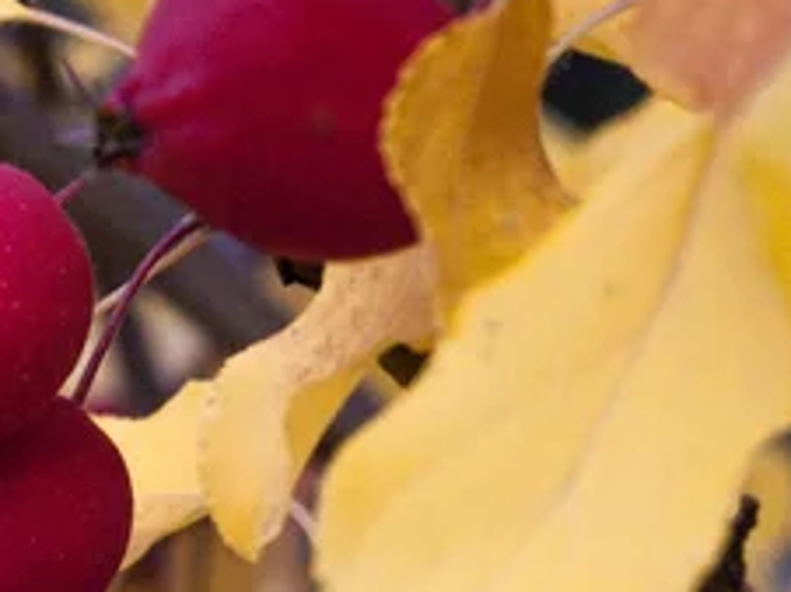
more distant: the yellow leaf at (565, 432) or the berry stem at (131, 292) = The berry stem
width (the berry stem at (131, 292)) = 1 mm
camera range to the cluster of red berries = 241 mm
